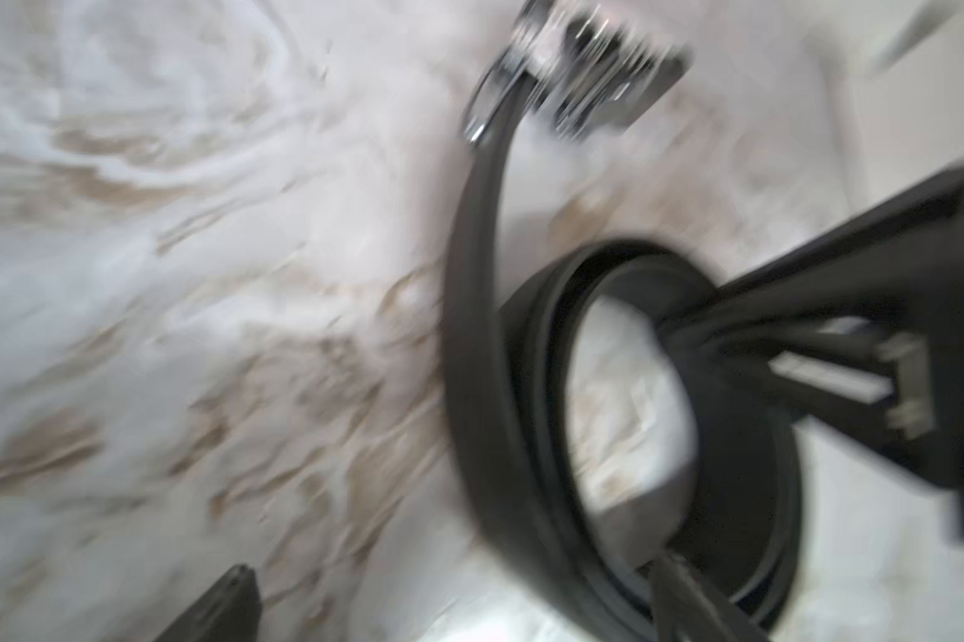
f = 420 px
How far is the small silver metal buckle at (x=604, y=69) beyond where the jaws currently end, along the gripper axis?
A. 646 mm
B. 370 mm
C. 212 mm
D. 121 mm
D. 121 mm
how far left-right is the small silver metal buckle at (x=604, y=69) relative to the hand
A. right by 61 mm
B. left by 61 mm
A. right by 61 mm
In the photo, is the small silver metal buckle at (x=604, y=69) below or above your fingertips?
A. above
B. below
A. above
